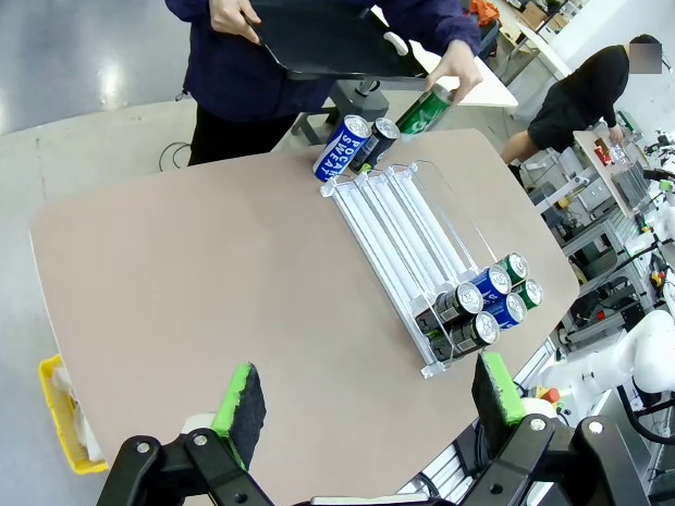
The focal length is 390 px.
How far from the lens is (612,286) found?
2378mm

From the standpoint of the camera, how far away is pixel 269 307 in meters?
0.560

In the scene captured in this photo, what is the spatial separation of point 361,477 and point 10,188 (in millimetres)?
1642

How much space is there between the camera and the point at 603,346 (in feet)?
6.770

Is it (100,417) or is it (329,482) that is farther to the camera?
(329,482)

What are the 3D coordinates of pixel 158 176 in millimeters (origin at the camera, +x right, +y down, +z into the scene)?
(-280, -119, 567)

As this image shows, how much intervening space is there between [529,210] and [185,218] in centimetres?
94.1

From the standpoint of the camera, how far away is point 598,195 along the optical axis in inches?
93.97

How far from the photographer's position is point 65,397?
0.968 metres

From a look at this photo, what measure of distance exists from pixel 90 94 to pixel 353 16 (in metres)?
1.522

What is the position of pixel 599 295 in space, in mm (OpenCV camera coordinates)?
(1913, 307, 2432)

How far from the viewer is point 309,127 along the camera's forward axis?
80.48 inches

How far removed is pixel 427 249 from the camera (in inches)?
29.80

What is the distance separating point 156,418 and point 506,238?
853mm

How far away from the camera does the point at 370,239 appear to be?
69.9 centimetres

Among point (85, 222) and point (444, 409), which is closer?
point (85, 222)

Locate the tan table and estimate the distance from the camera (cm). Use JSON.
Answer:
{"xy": [187, 273], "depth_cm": 52.4}

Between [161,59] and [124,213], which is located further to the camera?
[161,59]
